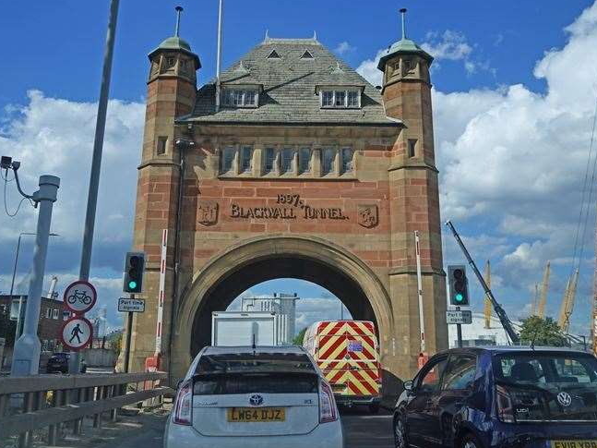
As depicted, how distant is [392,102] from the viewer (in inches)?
893

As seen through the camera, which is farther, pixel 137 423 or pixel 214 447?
pixel 137 423

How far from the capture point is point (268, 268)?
25.8m

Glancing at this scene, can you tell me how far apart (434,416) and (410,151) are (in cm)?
1567

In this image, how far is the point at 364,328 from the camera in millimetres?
17332

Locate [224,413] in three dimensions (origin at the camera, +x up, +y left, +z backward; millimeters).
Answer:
(-1687, 659, -5328)

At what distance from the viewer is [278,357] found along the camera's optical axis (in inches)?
243

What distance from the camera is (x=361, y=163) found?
72.5ft

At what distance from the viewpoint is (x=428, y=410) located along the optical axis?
24.1ft

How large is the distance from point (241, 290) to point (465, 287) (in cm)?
1471

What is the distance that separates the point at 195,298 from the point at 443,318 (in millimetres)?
8644

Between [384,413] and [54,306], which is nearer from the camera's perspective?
[384,413]

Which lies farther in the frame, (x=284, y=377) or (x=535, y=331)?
(x=535, y=331)

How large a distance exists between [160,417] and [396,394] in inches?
358

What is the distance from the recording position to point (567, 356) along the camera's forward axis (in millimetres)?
6376

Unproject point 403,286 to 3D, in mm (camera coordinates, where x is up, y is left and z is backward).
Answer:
(-2141, -3594, -20480)

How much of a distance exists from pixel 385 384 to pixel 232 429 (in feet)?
52.9

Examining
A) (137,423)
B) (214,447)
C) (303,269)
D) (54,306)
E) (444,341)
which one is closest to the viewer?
(214,447)

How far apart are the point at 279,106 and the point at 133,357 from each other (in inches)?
423

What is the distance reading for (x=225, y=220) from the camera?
70.4 ft

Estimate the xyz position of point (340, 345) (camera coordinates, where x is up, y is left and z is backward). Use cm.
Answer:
(-343, -118, -1698)

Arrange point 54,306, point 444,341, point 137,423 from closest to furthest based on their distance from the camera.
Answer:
point 137,423 → point 444,341 → point 54,306

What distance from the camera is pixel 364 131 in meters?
22.1
